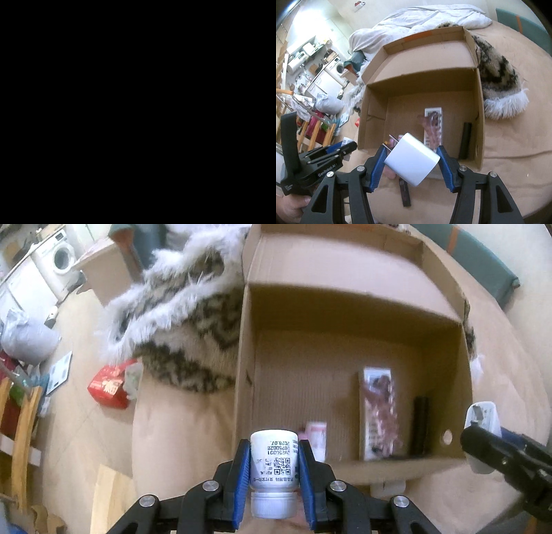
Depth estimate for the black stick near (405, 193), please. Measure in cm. 20.7 centimeters
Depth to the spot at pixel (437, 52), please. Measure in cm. 24.1 centimeters
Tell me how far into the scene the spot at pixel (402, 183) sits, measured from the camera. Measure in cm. 22.6 centimeters
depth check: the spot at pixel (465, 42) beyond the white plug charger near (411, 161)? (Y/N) Y
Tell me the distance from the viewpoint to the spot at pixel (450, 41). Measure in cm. 26.4 centimeters
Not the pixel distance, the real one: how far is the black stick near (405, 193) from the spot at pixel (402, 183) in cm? 2.8 centimeters
